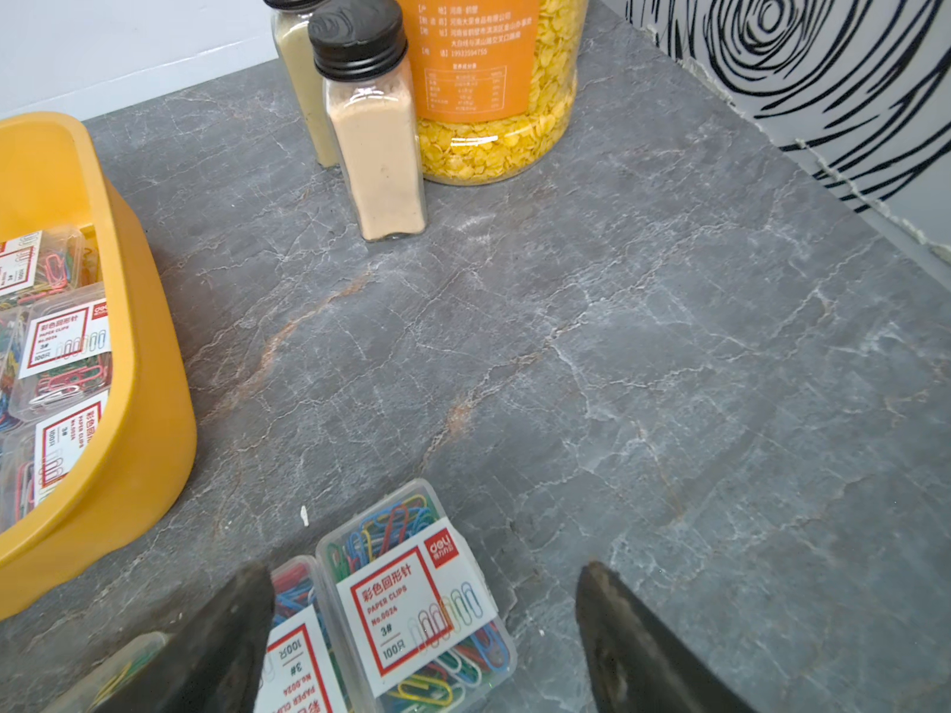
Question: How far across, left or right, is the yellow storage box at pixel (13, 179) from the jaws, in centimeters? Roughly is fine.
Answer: 25 cm left.

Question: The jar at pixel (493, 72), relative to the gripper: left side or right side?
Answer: Right.

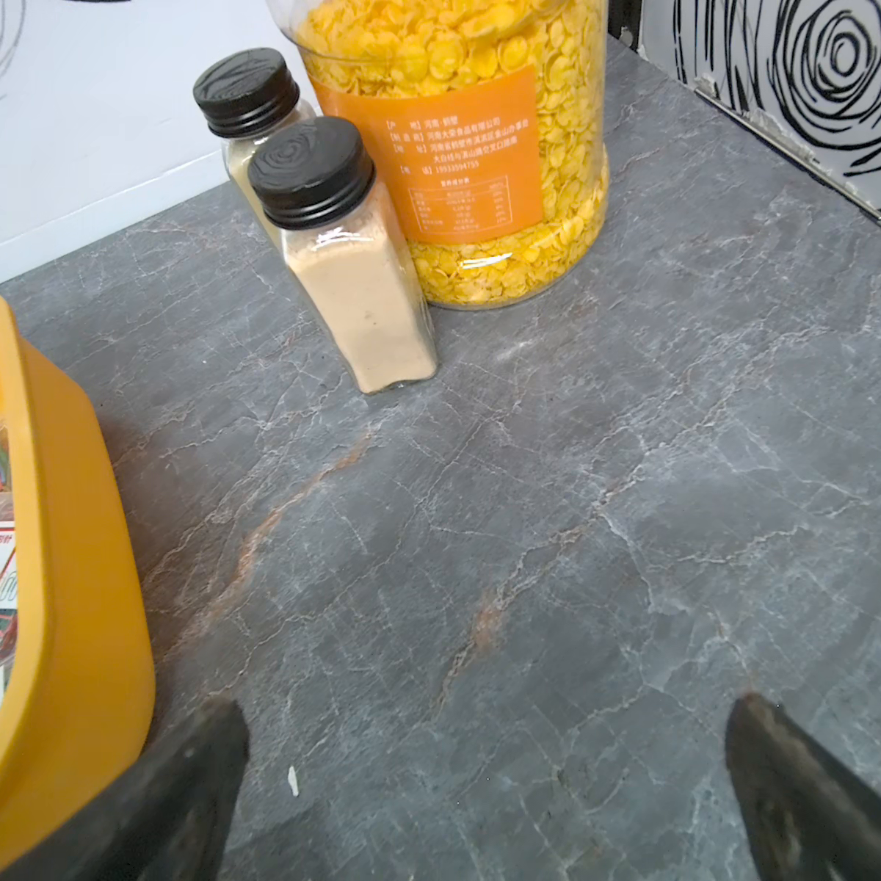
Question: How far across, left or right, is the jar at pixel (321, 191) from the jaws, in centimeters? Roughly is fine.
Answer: 6 cm left.

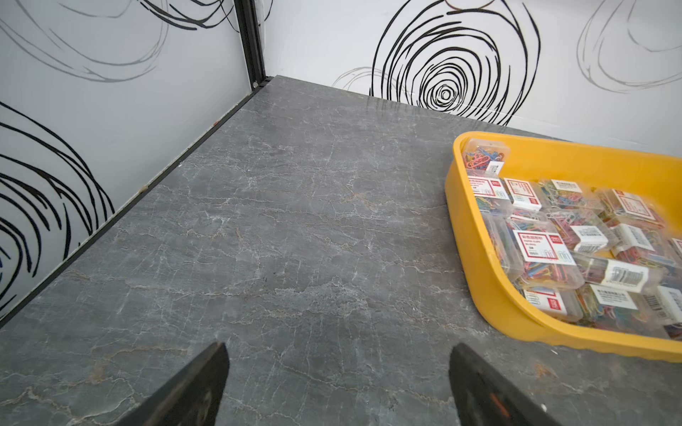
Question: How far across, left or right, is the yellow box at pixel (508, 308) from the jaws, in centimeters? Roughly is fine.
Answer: 14 cm right.

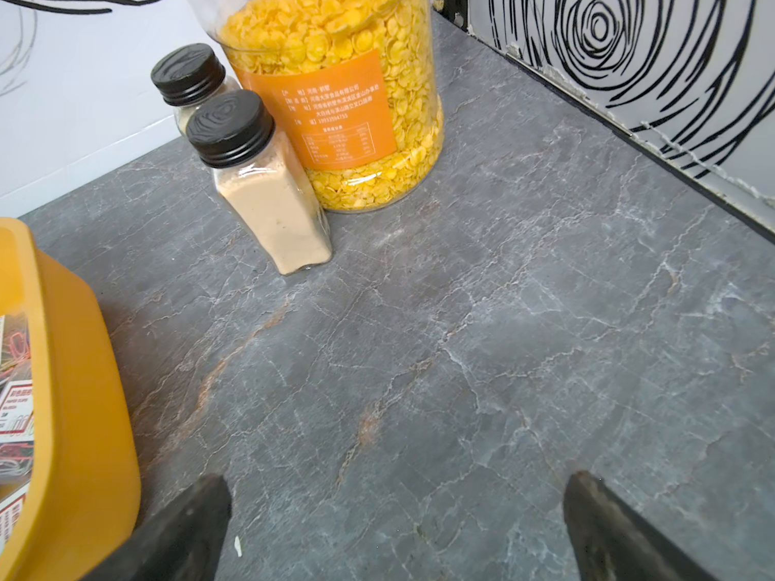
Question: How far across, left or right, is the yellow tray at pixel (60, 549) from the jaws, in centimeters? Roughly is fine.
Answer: 14 cm left.

